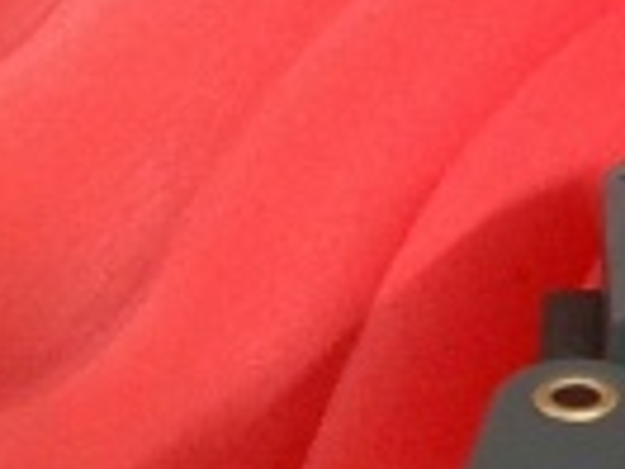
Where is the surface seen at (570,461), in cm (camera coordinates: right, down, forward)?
(1.7, 1.5, 6.6)

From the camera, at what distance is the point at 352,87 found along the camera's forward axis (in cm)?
15.7

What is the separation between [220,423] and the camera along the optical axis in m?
0.137

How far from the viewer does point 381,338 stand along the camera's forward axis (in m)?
0.140

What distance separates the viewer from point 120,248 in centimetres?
15.6

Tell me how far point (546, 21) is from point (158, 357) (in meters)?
0.076

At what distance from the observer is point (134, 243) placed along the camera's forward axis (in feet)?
0.512

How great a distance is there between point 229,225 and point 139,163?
0.015 meters

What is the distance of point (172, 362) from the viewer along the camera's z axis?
141mm

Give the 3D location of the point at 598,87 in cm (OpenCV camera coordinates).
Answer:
(4.4, -2.3, 15.4)

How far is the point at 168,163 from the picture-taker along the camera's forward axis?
15.8cm

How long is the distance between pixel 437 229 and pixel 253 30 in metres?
0.043

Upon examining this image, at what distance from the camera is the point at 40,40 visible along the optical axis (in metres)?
0.162

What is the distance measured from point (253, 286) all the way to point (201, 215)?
0.52 inches

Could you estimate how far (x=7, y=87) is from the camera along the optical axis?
0.528ft

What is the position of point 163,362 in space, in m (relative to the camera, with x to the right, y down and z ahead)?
(-0.018, 0.016, 0.142)
